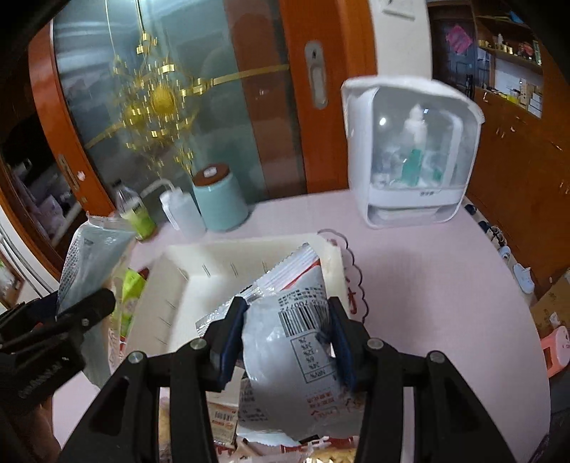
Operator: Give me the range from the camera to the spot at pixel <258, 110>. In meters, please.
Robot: 0.433 meters
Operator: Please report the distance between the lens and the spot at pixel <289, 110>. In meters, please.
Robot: 0.434 meters
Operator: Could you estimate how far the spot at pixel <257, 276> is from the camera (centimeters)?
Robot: 40.3 centimeters
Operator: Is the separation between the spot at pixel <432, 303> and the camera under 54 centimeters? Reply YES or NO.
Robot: YES
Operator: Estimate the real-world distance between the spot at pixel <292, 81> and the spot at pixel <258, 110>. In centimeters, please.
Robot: 10.7 centimeters
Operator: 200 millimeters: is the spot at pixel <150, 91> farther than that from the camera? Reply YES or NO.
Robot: YES
